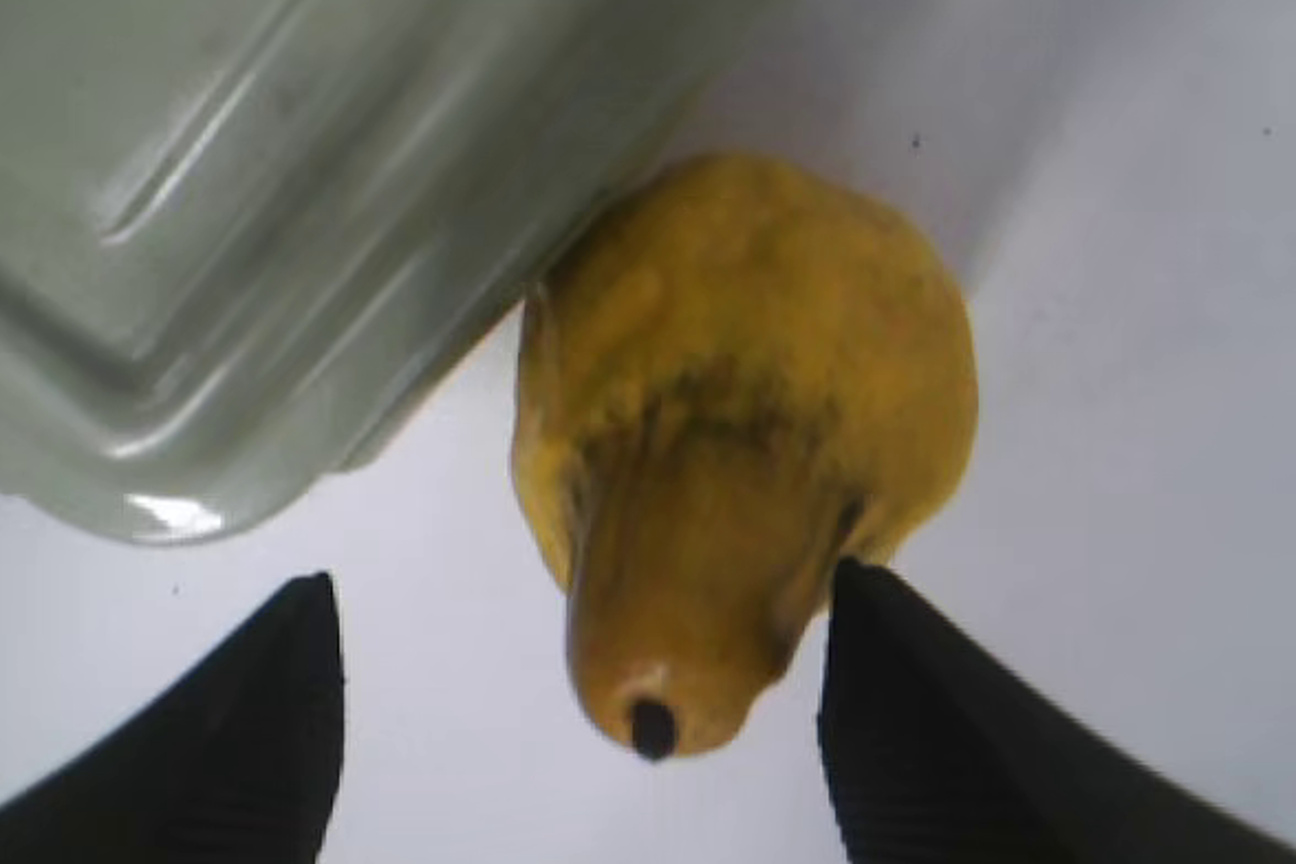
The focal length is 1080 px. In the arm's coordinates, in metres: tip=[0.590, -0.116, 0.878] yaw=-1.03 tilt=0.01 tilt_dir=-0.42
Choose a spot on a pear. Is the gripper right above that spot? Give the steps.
Pear: at (746, 437)
Spot straight below the gripper: (585, 645)
Offset right in the image: about 0.019 m
Offset up in the image: about 0.019 m
Image right, in the arm's axes = (cos(yaw), sin(yaw)) = (cos(-1.03), sin(-1.03)) = (0.515, -0.857)
Image up, in the arm's axes = (-sin(yaw), cos(yaw)) = (0.857, 0.515)
Move = offset right * image right + offset up * image up = 0.019 * (0.515, -0.857) + 0.019 * (0.857, 0.515) = (0.026, -0.006) m
Goal = tip + move = (0.590, -0.116) + (0.026, -0.006) = (0.616, -0.122) m
Distance to move = sqrt(0.026^2 + (-0.006)^2) = 0.027 m
Lined up (within 0.02 m)? 0.027 >= 0.02, so no
